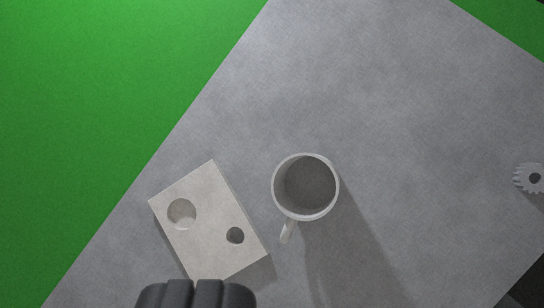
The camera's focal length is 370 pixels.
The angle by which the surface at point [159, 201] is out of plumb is 90 deg.
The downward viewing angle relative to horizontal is 79 deg.
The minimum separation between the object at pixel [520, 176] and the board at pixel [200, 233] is 0.29m.
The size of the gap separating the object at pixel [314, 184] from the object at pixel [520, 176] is 0.19m.
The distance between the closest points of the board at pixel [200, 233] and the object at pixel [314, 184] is 0.04m.
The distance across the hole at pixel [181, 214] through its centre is 0.04m.
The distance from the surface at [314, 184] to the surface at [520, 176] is 0.23m.
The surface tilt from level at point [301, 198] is 0 deg.
